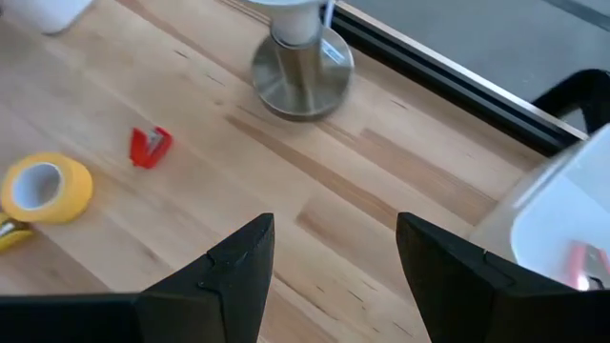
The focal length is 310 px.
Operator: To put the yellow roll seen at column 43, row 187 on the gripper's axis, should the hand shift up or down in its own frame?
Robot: down
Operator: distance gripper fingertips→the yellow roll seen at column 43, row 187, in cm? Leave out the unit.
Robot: 31.3
